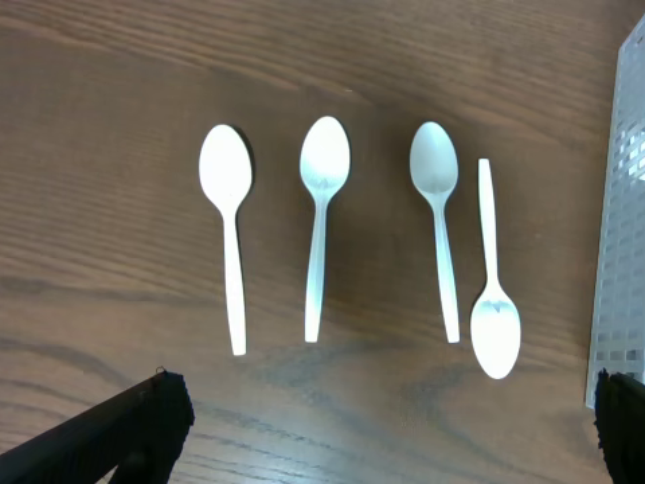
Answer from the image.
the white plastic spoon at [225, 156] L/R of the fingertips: left
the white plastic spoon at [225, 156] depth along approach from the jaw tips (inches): 9.8
